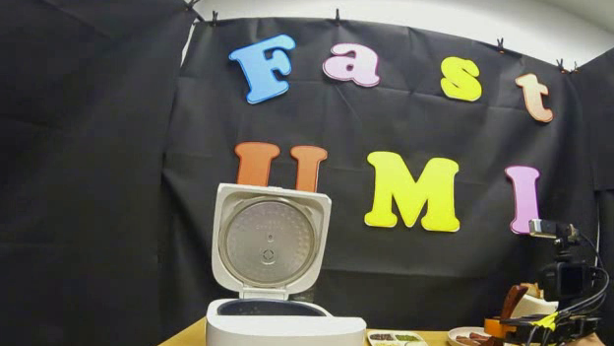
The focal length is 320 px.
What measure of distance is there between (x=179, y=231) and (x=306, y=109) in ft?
2.120

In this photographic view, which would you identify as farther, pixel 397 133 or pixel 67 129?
pixel 397 133

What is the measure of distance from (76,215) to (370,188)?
905 mm

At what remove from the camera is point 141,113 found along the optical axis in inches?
36.12

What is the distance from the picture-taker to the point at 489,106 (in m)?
1.048

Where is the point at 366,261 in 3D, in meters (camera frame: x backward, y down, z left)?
(-0.962, 0.319, -0.195)

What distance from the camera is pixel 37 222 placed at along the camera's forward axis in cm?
56.9

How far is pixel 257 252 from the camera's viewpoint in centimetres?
60.2

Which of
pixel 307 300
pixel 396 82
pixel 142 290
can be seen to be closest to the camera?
pixel 307 300

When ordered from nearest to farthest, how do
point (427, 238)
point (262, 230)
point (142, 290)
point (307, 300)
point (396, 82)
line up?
point (262, 230)
point (307, 300)
point (142, 290)
point (427, 238)
point (396, 82)

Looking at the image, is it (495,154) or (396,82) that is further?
(396,82)

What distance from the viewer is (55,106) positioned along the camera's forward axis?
24.70 inches

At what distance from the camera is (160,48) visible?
98.8 centimetres

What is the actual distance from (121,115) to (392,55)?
3.272ft

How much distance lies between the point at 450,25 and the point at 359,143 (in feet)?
2.686

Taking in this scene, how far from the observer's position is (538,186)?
0.914m

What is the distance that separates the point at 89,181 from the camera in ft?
2.398

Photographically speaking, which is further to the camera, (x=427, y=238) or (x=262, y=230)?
(x=427, y=238)

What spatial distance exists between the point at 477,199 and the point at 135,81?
1.236m

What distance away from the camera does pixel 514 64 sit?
41.87 inches

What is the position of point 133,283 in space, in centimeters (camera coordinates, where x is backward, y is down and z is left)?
(-81.2, 36.6, 54.5)

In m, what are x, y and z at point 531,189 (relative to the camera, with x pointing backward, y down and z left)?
(-0.919, 0.025, -0.803)

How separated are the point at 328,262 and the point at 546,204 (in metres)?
0.833
